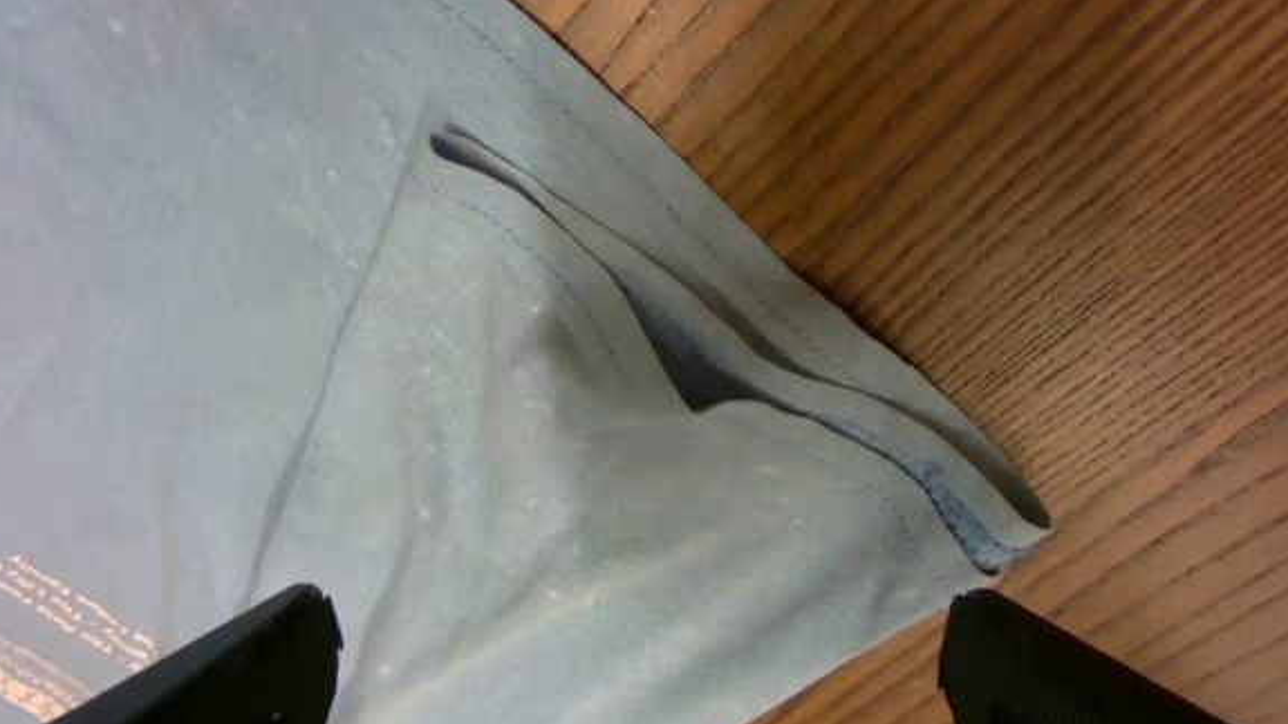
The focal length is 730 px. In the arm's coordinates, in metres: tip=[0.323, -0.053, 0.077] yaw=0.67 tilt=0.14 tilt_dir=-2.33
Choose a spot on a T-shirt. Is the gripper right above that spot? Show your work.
T-shirt: pixel (379, 348)
Spot straight below the gripper: (691, 353)
Offset right in the picture ~ -0.079 m
Offset up in the picture ~ -0.005 m
Picture right, in the arm's axes = (cos(yaw), sin(yaw)) = (cos(0.67), sin(0.67)) = (0.784, 0.621)
Picture up, in the arm's axes = (-sin(yaw), cos(yaw)) = (-0.621, 0.784)
Move = offset right * picture right + offset up * picture up = -0.079 * (0.784, 0.621) + (-0.005) * (-0.621, 0.784) = (-0.059, -0.053) m
Target = tip + move = (0.323, -0.053) + (-0.059, -0.053) = (0.264, -0.106) m
Distance to move = sqrt((-0.059)**2 + (-0.053)**2) = 0.079 m
Lined up (within 0.02 m)? 0.079 >= 0.02, so no
